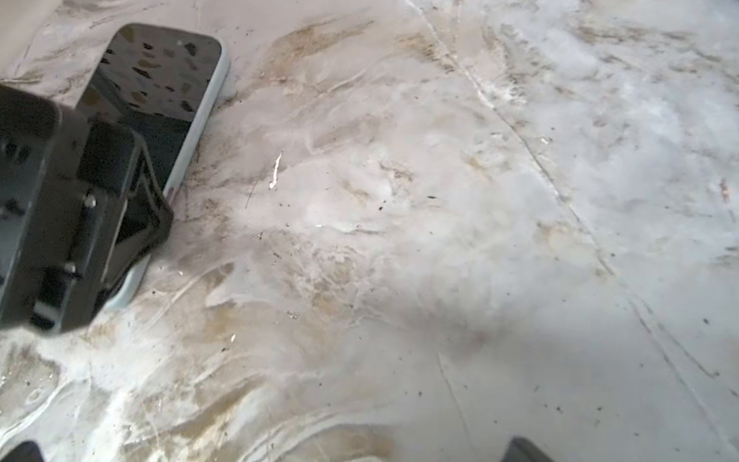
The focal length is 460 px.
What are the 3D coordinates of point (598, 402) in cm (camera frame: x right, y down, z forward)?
(7.5, 5.4, 18.2)

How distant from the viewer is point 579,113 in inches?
8.65

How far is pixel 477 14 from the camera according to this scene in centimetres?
24.3

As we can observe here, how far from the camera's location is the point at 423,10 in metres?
0.247

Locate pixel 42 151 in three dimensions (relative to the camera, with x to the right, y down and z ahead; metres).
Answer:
(-0.091, -0.021, 0.113)

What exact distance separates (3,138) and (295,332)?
0.127 m

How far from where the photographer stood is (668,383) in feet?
0.600

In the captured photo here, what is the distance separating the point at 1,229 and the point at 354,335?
13.1cm

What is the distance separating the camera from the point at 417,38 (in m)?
0.241

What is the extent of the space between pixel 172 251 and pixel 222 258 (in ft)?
0.089

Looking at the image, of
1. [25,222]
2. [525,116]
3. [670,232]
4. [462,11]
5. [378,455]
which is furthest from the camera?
[462,11]

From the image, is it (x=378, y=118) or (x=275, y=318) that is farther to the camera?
(x=378, y=118)

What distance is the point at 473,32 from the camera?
9.43 inches

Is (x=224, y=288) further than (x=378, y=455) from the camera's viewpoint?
Yes

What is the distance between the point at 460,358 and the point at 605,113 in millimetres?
117

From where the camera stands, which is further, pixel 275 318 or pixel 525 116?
pixel 525 116

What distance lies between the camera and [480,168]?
8.43 inches

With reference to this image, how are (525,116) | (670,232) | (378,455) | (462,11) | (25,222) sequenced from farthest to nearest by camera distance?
(462,11) > (525,116) > (670,232) > (378,455) > (25,222)

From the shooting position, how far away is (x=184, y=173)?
8.75 inches

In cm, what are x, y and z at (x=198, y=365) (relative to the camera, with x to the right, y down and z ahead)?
(-7.5, 5.5, 19.2)

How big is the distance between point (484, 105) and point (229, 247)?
0.437 feet

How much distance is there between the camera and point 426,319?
19.4cm

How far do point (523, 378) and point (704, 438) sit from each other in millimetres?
53
